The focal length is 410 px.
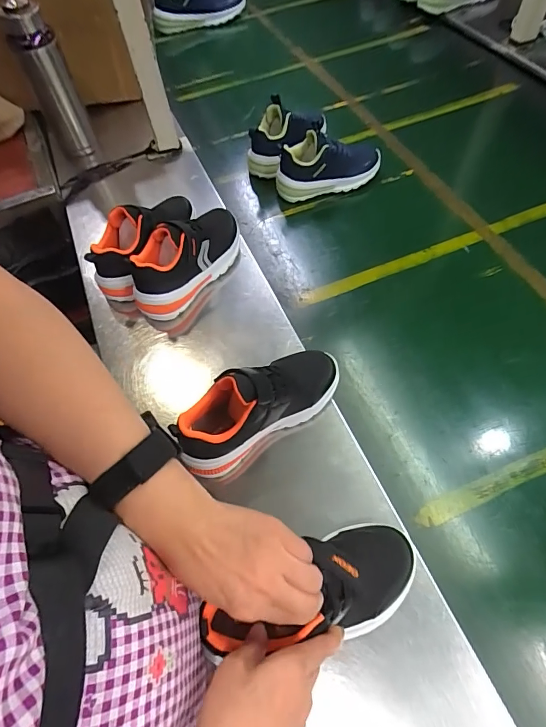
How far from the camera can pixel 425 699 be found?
0.365 meters

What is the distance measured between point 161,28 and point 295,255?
0.925m

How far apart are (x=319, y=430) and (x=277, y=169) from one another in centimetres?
54.9

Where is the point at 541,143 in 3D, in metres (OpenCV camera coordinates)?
(0.675, -0.554, 1.034)

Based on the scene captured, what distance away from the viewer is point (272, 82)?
102.6cm

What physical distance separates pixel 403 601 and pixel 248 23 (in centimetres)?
151.2

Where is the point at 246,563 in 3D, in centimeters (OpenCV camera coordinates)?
(-1.8, 13.9, 28.5)

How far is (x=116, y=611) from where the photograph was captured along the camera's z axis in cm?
23.5

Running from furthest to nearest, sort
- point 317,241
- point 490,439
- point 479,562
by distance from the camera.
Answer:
point 317,241 → point 490,439 → point 479,562

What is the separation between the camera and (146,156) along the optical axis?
805 mm

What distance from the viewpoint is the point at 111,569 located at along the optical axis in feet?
0.811

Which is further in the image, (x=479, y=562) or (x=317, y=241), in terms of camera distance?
(x=317, y=241)

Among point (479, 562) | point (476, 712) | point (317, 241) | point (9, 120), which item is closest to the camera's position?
point (476, 712)

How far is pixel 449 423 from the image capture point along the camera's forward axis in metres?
0.573

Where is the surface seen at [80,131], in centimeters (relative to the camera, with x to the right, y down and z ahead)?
(-36.6, -44.2, 78.2)

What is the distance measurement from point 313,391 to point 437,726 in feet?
1.059

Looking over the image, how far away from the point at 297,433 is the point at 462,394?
248 mm

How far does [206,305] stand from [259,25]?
1067mm

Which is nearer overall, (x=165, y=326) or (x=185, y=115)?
(x=165, y=326)

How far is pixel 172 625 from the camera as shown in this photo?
269 mm

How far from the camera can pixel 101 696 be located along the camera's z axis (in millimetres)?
215

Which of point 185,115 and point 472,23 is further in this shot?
point 472,23

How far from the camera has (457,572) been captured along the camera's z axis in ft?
1.446
